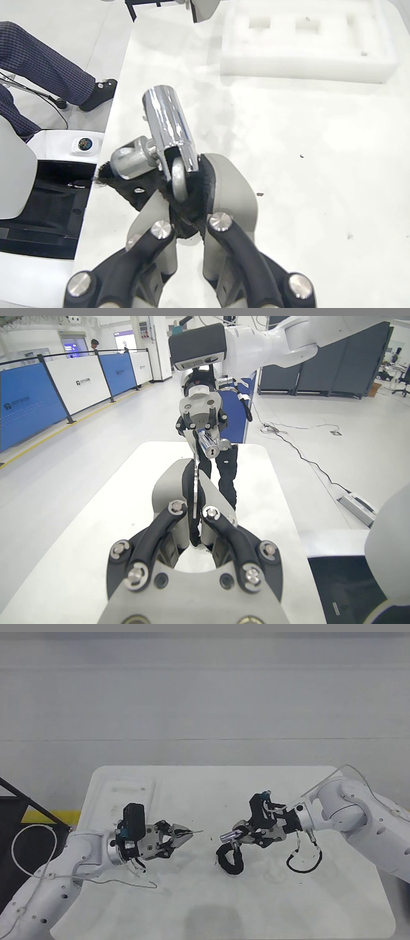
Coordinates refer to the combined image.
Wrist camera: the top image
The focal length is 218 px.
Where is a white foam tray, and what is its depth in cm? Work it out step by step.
Pixel: (309, 34)
Edges: (223, 28), (395, 37)
Apparent size = sqrt((395 - 223)**2 + (37 - 28)**2) = 172 px
Physical size ~ 31.0 cm
Distance = focal length * physical size / apparent size = 218 * 31.0 / 172 = 39.3 cm
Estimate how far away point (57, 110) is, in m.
1.307
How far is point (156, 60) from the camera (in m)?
0.468
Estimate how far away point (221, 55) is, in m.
0.385
